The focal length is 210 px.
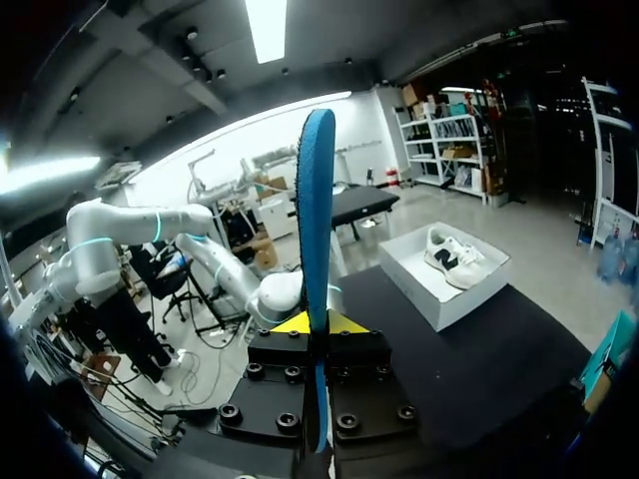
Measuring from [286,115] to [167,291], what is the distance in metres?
4.195

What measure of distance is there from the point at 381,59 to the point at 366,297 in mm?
5474

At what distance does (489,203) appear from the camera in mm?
2485

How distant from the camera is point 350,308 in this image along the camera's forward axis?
61.9 centimetres

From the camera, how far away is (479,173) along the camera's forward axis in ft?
8.195

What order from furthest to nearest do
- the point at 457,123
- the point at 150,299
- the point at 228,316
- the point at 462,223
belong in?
1. the point at 150,299
2. the point at 457,123
3. the point at 462,223
4. the point at 228,316

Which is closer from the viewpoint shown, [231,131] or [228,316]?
[228,316]

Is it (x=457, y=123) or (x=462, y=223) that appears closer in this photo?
(x=462, y=223)

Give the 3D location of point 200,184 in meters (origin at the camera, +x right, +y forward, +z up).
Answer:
(-1.088, 1.641, 0.460)

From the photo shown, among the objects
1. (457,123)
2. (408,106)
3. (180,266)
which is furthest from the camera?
(408,106)

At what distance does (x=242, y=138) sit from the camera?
4205mm

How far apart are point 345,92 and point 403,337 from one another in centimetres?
503.1

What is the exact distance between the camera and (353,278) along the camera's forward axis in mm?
760

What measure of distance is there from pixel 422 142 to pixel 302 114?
274.4cm

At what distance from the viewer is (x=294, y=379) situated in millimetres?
66

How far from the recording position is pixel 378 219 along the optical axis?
3368 mm

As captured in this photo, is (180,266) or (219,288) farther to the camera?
(219,288)

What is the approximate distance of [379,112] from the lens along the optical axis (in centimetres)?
432.2

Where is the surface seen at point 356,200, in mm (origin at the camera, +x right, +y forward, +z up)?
(308, 1798, 305)

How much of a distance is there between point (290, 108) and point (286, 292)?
468.3 centimetres

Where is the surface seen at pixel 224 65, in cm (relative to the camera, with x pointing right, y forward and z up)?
(-168.2, 247.8, 294.6)

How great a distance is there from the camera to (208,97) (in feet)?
9.169

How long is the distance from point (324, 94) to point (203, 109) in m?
2.906
